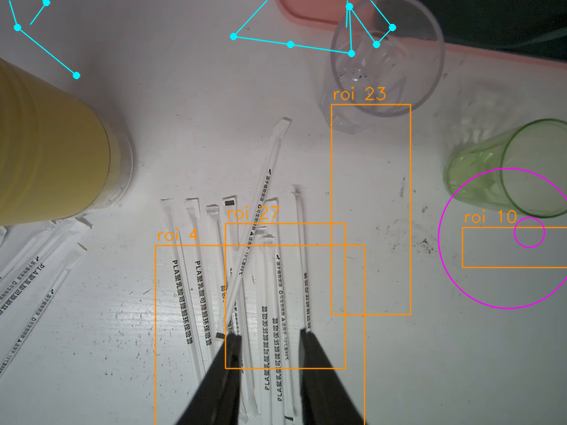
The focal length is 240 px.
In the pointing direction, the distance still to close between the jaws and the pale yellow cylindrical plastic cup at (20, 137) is 7.6 cm.
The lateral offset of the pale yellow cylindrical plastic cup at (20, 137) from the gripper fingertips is 14.3 cm left.
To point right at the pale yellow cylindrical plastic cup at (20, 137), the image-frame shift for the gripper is up.
